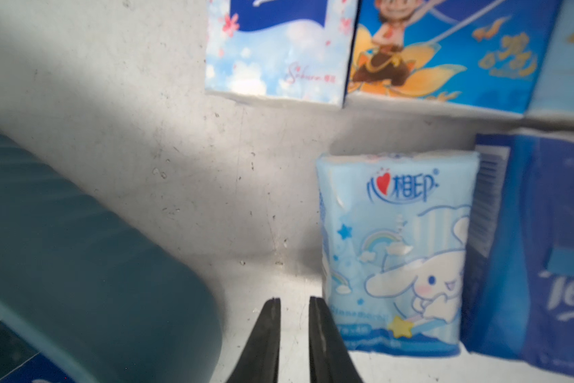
In a swap of the light-blue pack at (395, 202) and the blue pack at (546, 307), is the light-blue pack at (395, 202)'s trip across the image toward the left or right?
A) left B) right
-> B
Tap the light-blue pack at (395, 202) on its left side, camera view. Does the light-blue pack at (395, 202) end up farther or closer, relative to the blue pack at (546, 307)?
A) farther B) closer
-> B
Dragging the box at (451, 36) to the left in the image: away from the centre or toward the centre?
A) away from the centre B) toward the centre
-> B
